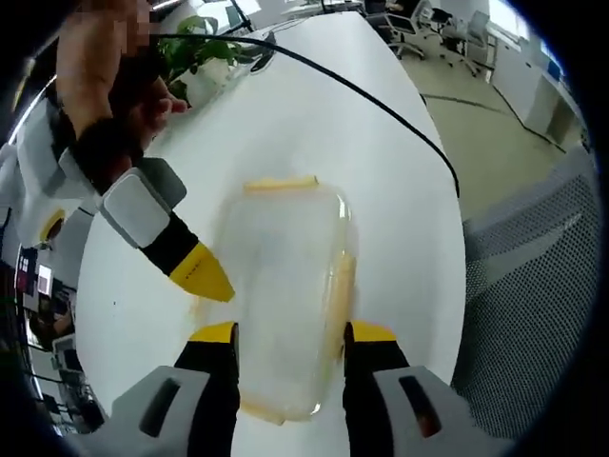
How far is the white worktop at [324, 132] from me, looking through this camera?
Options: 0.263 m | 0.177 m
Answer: 0.263 m
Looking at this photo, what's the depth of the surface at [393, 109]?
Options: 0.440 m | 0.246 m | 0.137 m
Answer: 0.246 m
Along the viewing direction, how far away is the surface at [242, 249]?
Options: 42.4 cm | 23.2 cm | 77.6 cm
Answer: 23.2 cm
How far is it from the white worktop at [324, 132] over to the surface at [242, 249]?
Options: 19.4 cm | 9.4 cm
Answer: 19.4 cm
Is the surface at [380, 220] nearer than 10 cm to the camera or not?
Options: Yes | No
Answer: No
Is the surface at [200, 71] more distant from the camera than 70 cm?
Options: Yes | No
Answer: No
